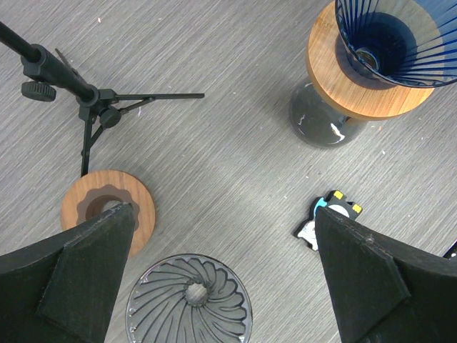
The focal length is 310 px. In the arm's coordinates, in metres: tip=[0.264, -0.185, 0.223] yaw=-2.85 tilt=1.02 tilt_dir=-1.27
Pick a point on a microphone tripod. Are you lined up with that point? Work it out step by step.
Microphone tripod: pixel (51, 73)
Where the gripper would land if it went straight down: (230, 215)
Error right in the image ≈ -0.130 m
Error up in the image ≈ 0.103 m
Image right, in the arm's axes = (cos(yaw), sin(yaw)) = (cos(-2.85), sin(-2.85)) = (-0.958, -0.287)
Image up, in the arm's axes = (-sin(yaw), cos(yaw)) = (0.287, -0.958)
Move = error right × image right + error up × image up = -0.130 × (-0.958, -0.287) + 0.103 × (0.287, -0.958) = (0.154, -0.061) m
New position = tip + move = (0.264, -0.185) + (0.154, -0.061) = (0.418, -0.246) m
Distance to move = √(0.154² + (-0.061)²) = 0.166 m
Lined up (within 0.02 m)? 0.166 ≥ 0.02, so no
